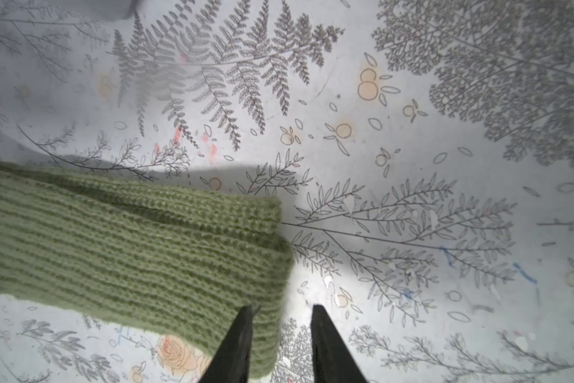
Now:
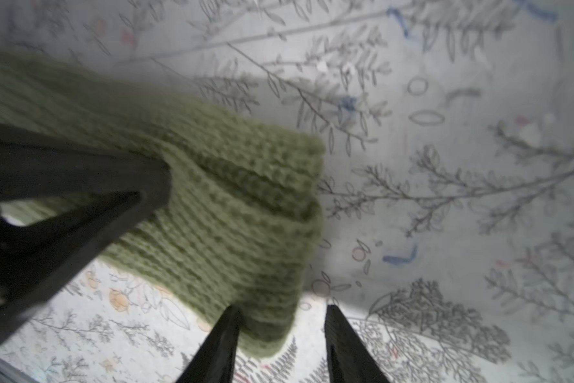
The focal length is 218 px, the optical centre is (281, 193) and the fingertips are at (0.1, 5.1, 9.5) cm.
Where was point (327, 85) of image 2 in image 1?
[394, 278]
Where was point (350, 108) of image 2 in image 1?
[408, 297]
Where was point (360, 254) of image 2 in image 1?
out of view
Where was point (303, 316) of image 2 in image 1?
out of view
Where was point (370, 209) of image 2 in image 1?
[414, 366]
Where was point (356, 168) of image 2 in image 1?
[407, 336]
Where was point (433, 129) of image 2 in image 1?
[463, 324]
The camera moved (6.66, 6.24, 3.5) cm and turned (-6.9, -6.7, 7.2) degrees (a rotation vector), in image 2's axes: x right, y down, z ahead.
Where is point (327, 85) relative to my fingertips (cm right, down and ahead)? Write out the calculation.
Match in image 1: (394, 278)
Lens distortion: small, but non-square pixels can throw off triangulation
Depth by eye ≈ 8.8 cm
Right of the camera ≈ 1.9 cm
Down from the camera ≈ -4.1 cm
From the fingertips = (right, down, depth) − fingertips = (1.9, -4.1, 8.8) − (0.1, 5.1, 9.5) = (1.8, -9.2, -0.7) cm
Would the fingertips close on that exact spot? no
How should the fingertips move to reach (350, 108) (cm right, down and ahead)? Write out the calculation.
Match in image 1: (408, 297)
Lens distortion: small, but non-square pixels can throw off triangulation
Depth by eye ≈ 8.7 cm
Right of the camera ≈ 2.8 cm
Down from the camera ≈ -3.2 cm
From the fingertips = (right, down, depth) − fingertips = (2.8, -3.2, 8.7) − (0.1, 5.1, 9.5) = (2.7, -8.3, -0.8) cm
Would the fingertips close on that exact spot? no
